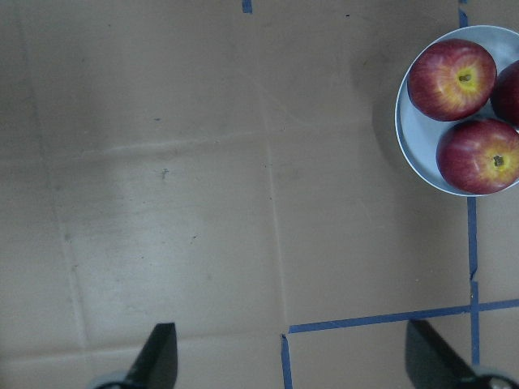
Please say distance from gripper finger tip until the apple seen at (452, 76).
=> ~305mm
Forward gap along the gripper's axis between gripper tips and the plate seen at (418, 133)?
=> ~273mm
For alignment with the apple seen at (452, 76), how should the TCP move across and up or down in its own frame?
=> Right: 165mm and up: 149mm
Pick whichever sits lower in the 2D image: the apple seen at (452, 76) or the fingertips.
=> The fingertips
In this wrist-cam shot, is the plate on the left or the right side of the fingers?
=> Right
